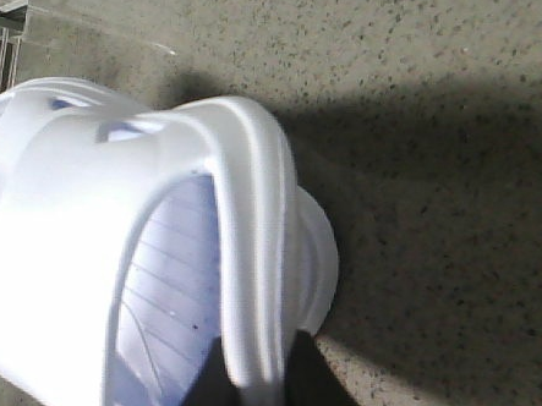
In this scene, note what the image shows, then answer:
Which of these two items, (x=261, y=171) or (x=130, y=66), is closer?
(x=261, y=171)

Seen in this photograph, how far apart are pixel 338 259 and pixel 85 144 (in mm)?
120

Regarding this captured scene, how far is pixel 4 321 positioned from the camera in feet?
0.562

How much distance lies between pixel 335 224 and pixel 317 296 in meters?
0.032

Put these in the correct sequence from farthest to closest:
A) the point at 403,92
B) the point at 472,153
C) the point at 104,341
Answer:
the point at 403,92, the point at 472,153, the point at 104,341

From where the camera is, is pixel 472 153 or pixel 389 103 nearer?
pixel 472 153

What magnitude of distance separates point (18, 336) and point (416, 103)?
15.8 cm

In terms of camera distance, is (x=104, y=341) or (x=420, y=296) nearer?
(x=104, y=341)

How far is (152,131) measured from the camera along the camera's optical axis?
147 millimetres

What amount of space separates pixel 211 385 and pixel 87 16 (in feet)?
1.818

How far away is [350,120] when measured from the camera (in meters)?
0.255

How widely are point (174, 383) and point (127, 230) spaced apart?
51 mm

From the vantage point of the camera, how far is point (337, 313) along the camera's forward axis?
0.243 metres

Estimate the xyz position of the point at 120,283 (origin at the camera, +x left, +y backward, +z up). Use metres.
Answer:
(0.034, -0.136, -0.018)

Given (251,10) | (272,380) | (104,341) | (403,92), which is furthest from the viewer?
(251,10)

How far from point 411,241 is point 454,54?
68mm

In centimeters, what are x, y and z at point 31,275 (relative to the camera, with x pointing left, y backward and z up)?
(6.5, -16.3, -2.0)

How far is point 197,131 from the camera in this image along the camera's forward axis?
0.128 m

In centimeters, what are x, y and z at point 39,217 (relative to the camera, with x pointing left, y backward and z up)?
(6.4, -16.5, -0.4)

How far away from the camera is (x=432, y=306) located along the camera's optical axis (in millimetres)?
207

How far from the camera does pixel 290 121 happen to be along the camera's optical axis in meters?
0.289

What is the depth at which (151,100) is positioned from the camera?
427 mm

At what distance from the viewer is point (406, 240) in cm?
22.0
